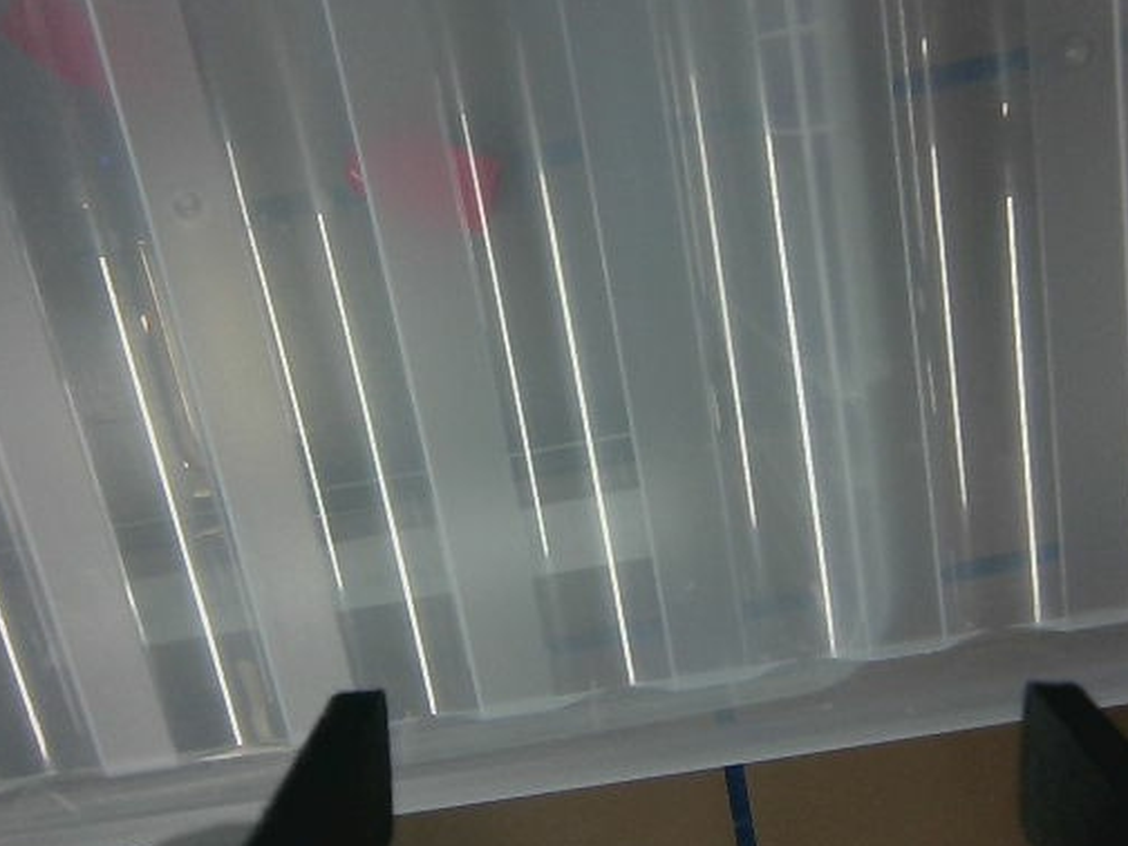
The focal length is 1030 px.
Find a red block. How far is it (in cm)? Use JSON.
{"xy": [48, 23], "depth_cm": 27.7}
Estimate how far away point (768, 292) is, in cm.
30.3
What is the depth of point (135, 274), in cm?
29.5
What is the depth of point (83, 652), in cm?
32.5
